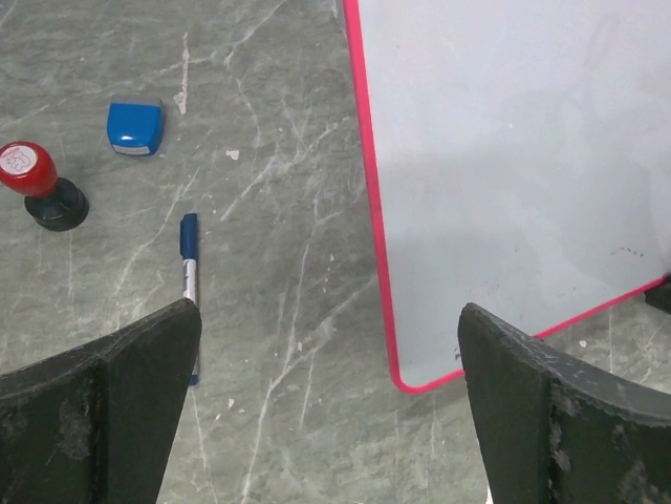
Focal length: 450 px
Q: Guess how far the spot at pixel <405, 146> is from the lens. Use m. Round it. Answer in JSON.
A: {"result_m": 0.24}
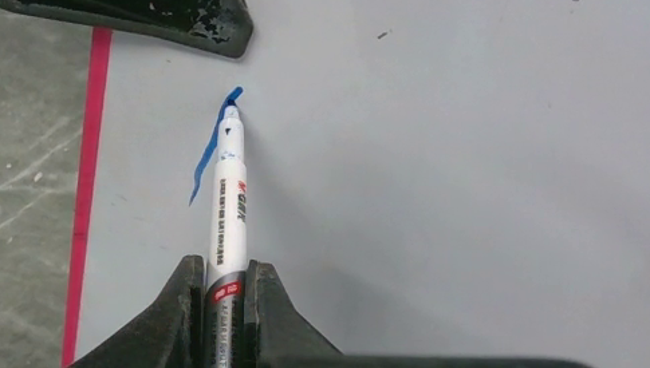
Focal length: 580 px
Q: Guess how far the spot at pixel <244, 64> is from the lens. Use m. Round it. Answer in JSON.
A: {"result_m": 0.19}
